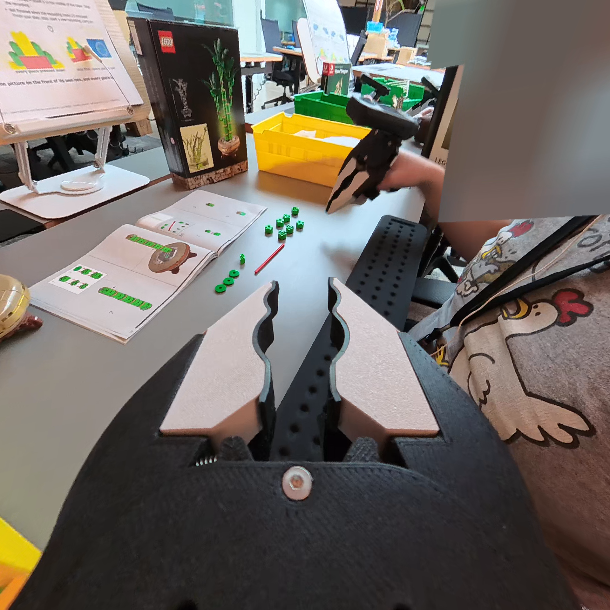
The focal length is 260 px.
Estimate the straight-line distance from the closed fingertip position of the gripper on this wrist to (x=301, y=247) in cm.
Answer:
33.9

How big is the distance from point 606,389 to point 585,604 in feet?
0.702

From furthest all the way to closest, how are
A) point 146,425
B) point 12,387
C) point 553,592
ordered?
point 12,387 > point 146,425 > point 553,592

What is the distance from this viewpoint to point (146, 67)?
1.478 feet

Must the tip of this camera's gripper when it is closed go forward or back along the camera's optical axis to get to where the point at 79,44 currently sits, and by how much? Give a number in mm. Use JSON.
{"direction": "forward", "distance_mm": 266}

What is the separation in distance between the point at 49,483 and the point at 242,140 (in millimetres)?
700

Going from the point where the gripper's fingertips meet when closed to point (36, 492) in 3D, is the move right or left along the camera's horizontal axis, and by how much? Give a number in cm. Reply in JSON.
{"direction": "left", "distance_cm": 21.5}

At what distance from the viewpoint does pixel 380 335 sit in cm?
9.3

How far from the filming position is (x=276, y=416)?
251 millimetres

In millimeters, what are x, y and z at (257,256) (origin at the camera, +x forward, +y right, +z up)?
(445, -82, 85)

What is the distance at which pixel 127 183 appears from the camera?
569mm

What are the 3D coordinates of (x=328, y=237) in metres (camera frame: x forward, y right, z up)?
(0.510, 0.046, 0.135)

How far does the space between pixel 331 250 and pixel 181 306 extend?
0.901 ft

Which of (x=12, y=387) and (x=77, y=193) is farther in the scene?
(x=77, y=193)

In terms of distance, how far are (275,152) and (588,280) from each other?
0.657 m

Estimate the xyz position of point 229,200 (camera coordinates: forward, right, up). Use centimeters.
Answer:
(56.9, -16.8, 23.1)

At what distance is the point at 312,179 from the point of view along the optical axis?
675 millimetres

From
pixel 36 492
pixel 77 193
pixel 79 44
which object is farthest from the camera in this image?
pixel 77 193

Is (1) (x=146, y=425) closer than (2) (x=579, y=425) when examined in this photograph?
Yes

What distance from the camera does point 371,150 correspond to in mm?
432

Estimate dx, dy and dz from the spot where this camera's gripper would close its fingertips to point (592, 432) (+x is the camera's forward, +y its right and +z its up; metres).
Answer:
(0.010, 0.184, -0.096)

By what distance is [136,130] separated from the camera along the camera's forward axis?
2717 millimetres

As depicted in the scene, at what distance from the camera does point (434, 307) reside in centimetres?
56.3

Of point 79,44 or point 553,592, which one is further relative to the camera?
point 79,44

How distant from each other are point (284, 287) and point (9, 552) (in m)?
0.344

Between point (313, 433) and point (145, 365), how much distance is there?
0.660 ft

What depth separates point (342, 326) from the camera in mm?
98
